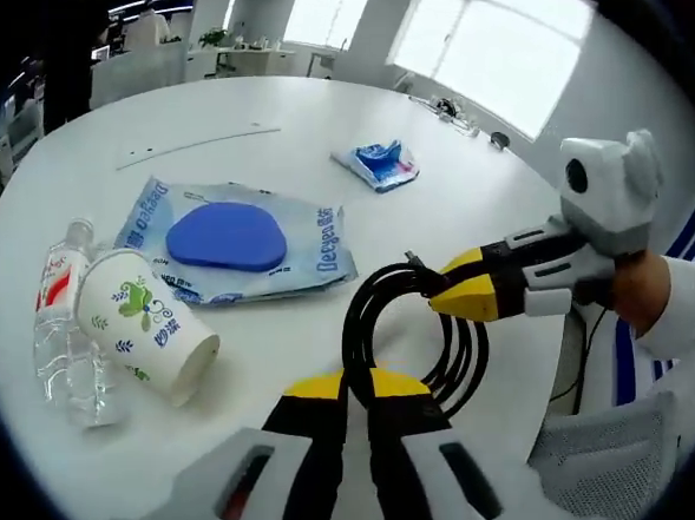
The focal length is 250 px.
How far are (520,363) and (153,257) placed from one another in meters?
0.366

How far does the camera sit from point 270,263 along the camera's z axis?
0.193 metres

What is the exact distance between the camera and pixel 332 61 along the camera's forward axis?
2.135 m

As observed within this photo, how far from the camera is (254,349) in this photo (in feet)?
0.506

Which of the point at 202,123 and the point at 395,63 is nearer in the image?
the point at 202,123

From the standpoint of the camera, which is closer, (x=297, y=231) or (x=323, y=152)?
(x=297, y=231)

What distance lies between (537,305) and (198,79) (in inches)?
125.36

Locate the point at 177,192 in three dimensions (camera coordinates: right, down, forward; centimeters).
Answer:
(-17.3, -6.8, 20.3)

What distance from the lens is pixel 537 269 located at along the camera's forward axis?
123mm

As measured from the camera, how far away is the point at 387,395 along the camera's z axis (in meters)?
0.079

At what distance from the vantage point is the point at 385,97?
0.948 meters

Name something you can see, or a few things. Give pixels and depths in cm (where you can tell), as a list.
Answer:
- coiled black rubber cable (415,323)
- white round table (268,111): 45.0 cm

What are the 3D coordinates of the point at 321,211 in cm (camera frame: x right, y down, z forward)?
(-2.7, -4.9, 24.9)

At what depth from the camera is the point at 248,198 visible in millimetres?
228

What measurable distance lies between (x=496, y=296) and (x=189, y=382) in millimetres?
188

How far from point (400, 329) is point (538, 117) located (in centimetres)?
226.5

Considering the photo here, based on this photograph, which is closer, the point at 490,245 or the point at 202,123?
the point at 490,245

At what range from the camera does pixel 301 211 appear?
0.797 feet
